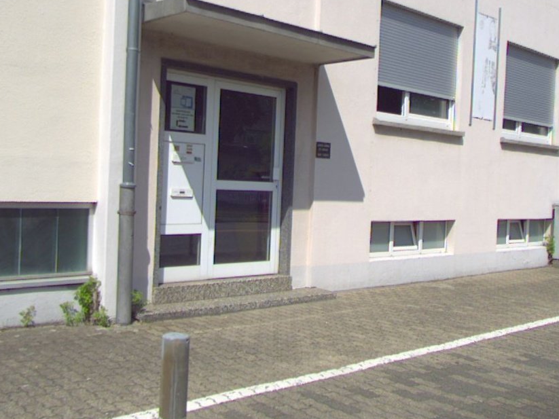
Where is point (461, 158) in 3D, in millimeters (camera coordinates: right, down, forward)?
(2645, -715, 10032)

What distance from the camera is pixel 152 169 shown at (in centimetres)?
635

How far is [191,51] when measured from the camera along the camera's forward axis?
6.57 metres

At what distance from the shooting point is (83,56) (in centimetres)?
573

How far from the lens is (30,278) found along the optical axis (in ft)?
18.2

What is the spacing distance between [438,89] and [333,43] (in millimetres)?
3301

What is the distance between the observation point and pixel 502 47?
10681mm

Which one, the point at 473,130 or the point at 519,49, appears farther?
the point at 519,49

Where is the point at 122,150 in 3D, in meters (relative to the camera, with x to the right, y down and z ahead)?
(-1.39, -0.50, 5.88)

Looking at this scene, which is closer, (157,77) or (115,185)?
(115,185)

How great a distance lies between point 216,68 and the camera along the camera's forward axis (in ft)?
22.2

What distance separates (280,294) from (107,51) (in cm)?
301

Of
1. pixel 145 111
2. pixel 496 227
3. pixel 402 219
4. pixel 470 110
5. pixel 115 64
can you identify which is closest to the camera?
pixel 115 64

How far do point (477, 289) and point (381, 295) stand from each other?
1.60 m

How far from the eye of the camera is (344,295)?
7812mm

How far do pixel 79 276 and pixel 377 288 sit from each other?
4.06m

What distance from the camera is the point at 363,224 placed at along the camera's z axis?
27.9ft

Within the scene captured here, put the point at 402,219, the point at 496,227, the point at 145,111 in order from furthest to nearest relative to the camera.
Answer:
the point at 496,227 → the point at 402,219 → the point at 145,111

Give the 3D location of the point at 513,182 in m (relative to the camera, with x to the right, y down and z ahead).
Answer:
(3.76, -0.42, 11.15)

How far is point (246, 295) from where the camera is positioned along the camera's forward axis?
7.05 m

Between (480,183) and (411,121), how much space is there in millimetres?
1891

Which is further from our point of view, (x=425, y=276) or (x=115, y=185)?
(x=425, y=276)

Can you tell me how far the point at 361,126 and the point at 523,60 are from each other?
4375mm
